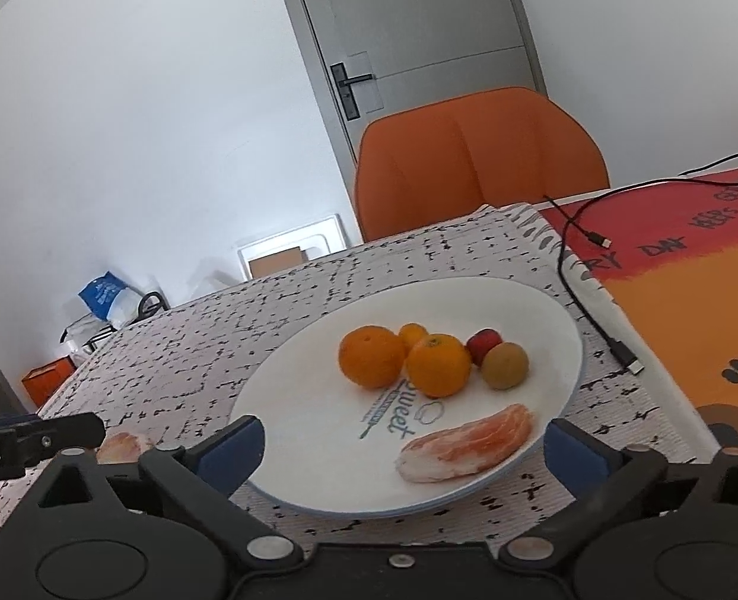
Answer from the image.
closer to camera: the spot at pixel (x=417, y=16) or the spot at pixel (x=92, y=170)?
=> The spot at pixel (x=417, y=16)
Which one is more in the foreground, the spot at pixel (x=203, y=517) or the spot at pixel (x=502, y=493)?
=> The spot at pixel (x=203, y=517)
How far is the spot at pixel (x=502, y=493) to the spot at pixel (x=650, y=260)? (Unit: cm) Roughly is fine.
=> 27 centimetres
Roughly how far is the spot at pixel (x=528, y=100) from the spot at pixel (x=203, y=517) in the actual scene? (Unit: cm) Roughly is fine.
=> 89 centimetres
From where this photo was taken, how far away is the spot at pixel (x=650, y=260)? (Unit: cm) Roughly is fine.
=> 33 centimetres
